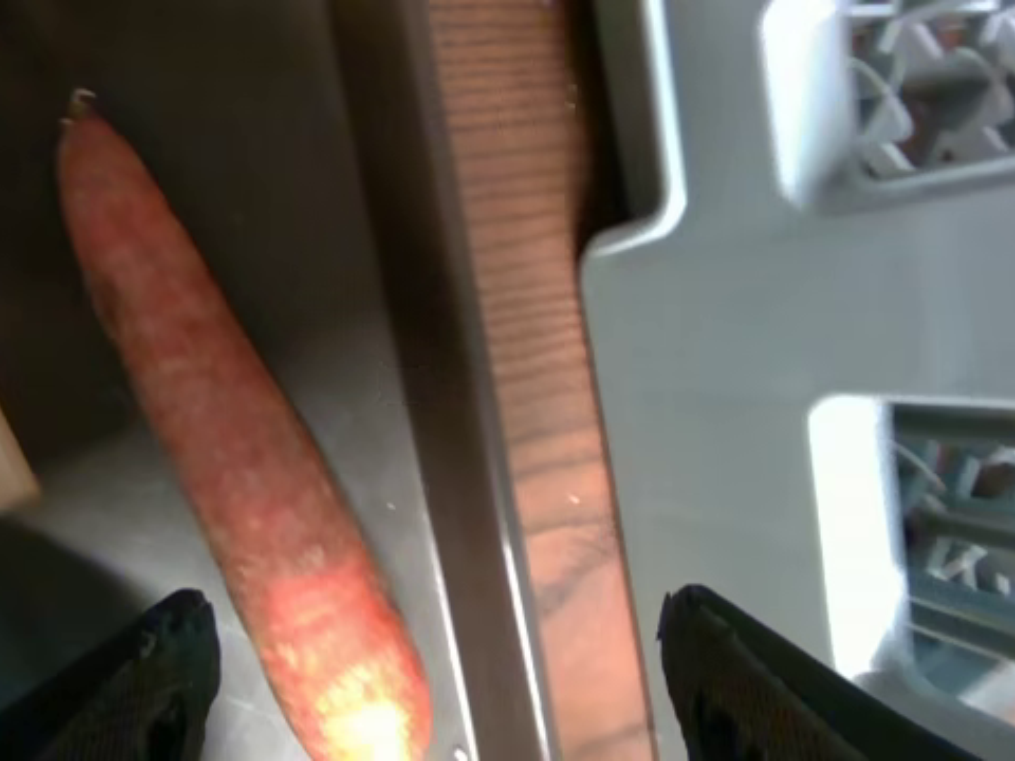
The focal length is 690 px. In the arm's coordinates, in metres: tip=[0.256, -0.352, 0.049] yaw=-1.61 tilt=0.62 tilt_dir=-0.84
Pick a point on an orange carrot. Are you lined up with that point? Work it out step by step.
Orange carrot: pixel (324, 622)
Where the gripper would land, going straight down: (351, 565)
Error right in the image ≈ -0.005 m
Error up in the image ≈ -0.009 m
Image right, in the arm's axes = (cos(yaw), sin(yaw)) = (cos(-1.61), sin(-1.61)) = (-0.039, -0.999)
Image up, in the arm's axes = (-sin(yaw), cos(yaw)) = (0.999, -0.039)
Move = error right * image right + error up * image up = -0.005 * (-0.039, -0.999) + (-0.009) * (0.999, -0.039) = (-0.009, 0.005) m
New position = tip + move = (0.256, -0.352) + (-0.009, 0.005) = (0.247, -0.347) m
Distance to move = sqrt((-0.009)^2 + 0.005^2) = 0.010 m
Lined up (within 0.02 m)? 0.010 < 0.02, so yes
